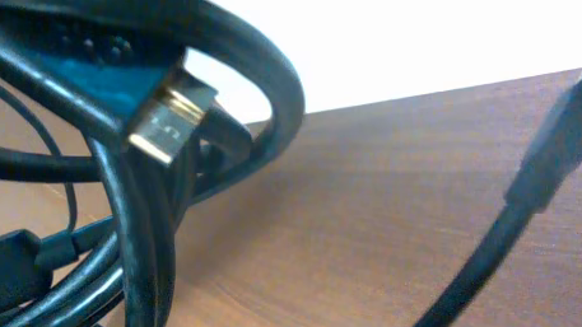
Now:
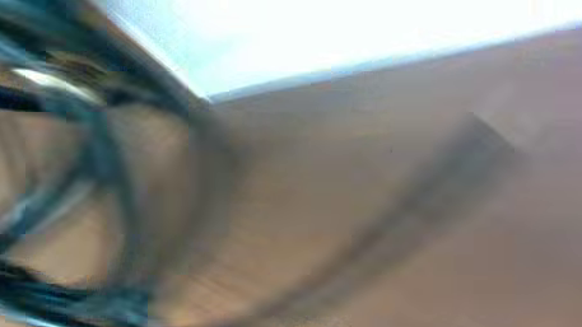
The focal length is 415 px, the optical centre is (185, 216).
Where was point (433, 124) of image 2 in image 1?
[480, 165]
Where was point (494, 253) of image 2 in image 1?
[545, 302]
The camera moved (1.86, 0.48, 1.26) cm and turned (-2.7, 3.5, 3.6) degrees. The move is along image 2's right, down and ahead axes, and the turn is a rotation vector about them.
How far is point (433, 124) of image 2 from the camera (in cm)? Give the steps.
In image 1: (480, 165)
Lens distortion: small
Without the rotation = (480, 165) rotated by (2.7, -3.5, -3.6) degrees = (441, 130)
Shift in x = 441 - 433 = 8 px, too small to triangulate
Depth ≈ 49.1 cm
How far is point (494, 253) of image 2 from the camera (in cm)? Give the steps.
In image 1: (545, 302)
Lens distortion: small
Without the rotation = (545, 302) rotated by (2.7, -3.5, -3.6) degrees = (504, 257)
Shift in x = 504 - 494 = 10 px
Pixels from centre = 504 - 185 = 319 px
Depth = (focal length · move right - pixels from centre · move ahead) / shift = (415 · 1.86 - 319 · 1.26) / 10 = (771.9 - 401.94) / 10 = 369.96 / 10 = 37.0 cm
